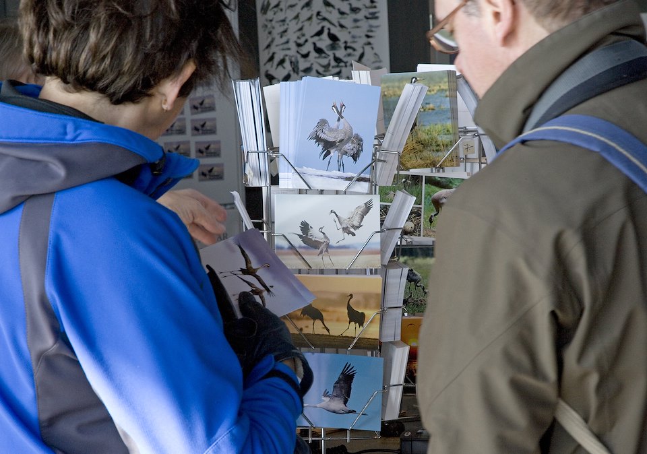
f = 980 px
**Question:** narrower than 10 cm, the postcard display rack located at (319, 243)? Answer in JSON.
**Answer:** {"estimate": false}

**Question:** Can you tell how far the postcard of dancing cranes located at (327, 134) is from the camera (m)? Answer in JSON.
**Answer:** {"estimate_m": 1.36}

